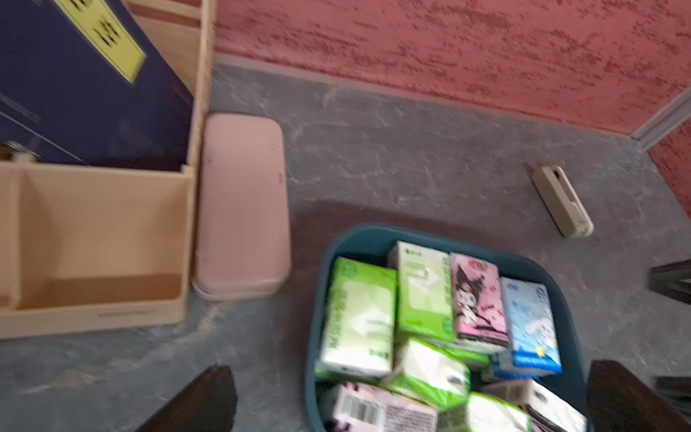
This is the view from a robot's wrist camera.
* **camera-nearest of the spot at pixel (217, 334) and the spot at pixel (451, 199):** The spot at pixel (217, 334).
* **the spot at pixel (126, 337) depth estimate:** 30 cm.
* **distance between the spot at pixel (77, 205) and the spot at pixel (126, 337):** 9 cm.
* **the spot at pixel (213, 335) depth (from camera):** 31 cm.
